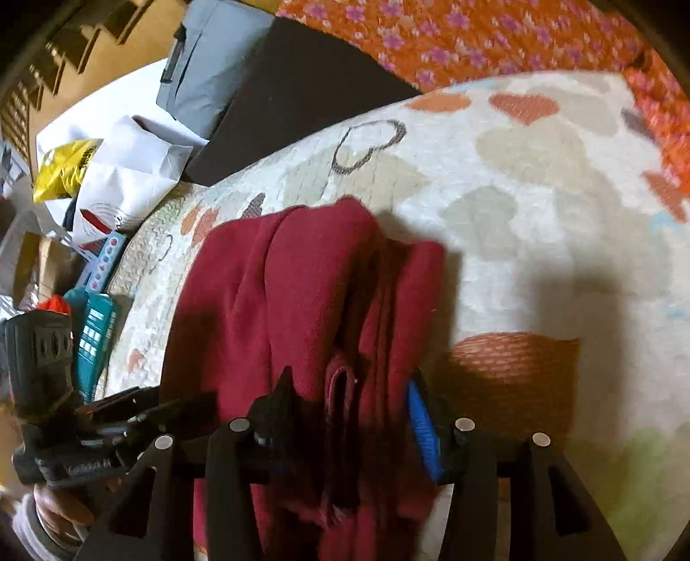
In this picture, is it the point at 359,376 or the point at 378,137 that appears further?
the point at 378,137

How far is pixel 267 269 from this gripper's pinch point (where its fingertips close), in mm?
79

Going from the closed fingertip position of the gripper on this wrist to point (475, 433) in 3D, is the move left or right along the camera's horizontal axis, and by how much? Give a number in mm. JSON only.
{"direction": "right", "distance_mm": 39}

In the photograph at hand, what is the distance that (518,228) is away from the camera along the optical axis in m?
0.153

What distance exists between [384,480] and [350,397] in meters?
0.042

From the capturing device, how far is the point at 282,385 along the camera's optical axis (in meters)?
0.103

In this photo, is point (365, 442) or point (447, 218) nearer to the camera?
point (365, 442)

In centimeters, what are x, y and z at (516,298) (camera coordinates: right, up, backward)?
(10.1, 0.5, -13.9)

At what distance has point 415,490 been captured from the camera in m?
0.101

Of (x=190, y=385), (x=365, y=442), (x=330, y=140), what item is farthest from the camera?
(x=330, y=140)

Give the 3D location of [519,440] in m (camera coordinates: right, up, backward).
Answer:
(0.057, -0.045, -0.068)

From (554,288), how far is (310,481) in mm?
170

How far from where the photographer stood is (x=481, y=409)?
0.123 meters

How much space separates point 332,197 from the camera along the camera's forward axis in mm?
267

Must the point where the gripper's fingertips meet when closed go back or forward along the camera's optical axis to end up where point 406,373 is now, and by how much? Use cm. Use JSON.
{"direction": "back", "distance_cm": 2.0}

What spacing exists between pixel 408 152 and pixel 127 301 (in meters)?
0.725

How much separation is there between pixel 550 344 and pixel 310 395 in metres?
0.130

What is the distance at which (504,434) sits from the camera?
0.111 metres

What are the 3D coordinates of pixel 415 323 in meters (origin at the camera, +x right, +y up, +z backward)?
(0.031, -0.008, -0.120)

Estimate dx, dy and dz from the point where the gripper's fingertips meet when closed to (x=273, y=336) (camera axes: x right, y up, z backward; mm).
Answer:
(-40, 21, -5)

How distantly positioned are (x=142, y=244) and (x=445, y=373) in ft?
2.664

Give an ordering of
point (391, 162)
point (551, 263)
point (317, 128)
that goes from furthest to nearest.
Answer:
point (317, 128) → point (391, 162) → point (551, 263)

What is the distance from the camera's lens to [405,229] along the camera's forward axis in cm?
20.0

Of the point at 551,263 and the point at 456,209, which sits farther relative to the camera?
the point at 456,209

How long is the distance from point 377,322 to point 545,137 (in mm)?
243

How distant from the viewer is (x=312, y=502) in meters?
0.095

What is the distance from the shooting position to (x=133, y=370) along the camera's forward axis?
35.7 centimetres
